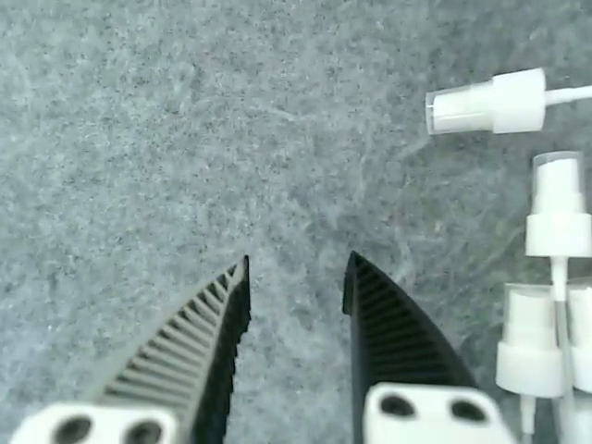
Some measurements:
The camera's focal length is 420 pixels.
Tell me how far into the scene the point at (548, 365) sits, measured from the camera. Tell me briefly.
The camera is 151 millimetres from the point at (548, 365).
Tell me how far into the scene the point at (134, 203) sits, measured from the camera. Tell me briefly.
The camera is 174 millimetres from the point at (134, 203).
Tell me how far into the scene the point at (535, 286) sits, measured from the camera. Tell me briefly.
The camera is 163 millimetres from the point at (535, 286).
